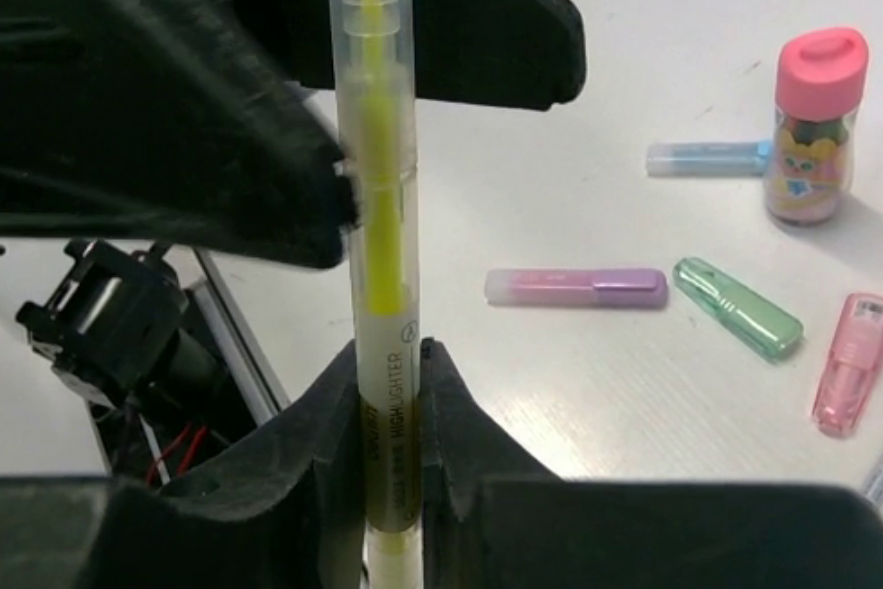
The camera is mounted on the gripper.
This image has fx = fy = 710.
In reality, the pink-capped bottle at [822, 72] is 4.0 cm wide.
The picture puts the pink-capped bottle at [822, 72] at a depth of 35.9 cm.
